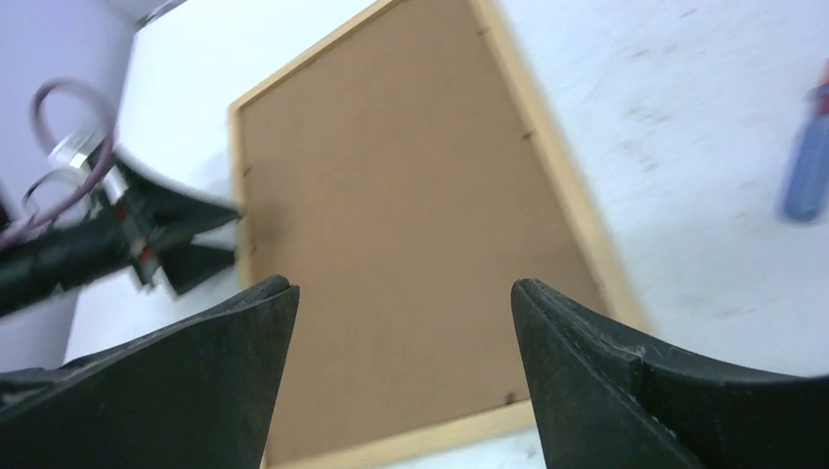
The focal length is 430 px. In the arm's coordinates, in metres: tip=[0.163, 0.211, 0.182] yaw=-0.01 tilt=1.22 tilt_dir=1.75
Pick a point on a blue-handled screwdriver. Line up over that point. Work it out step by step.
Blue-handled screwdriver: at (807, 190)
Where the gripper would land: (525, 326)
Gap right in the picture: about 0.170 m
Gap up in the picture: about 0.069 m
Picture right, in the arm's axes = (cos(yaw), sin(yaw)) = (cos(-0.01), sin(-0.01)) = (1.000, -0.010)
Picture up, in the arm's axes = (-sin(yaw), cos(yaw)) = (0.010, 1.000)
Move = gap right * picture right + gap up * picture up = 0.170 * (1.000, -0.010) + 0.069 * (0.010, 1.000) = (0.171, 0.067) m
Target = tip + move = (0.163, 0.211) + (0.171, 0.067) = (0.334, 0.278) m
Length of the move = sqrt(0.171^2 + 0.067^2) = 0.184 m
Already lined up (within 0.02 m)? 0.184 >= 0.02, so no
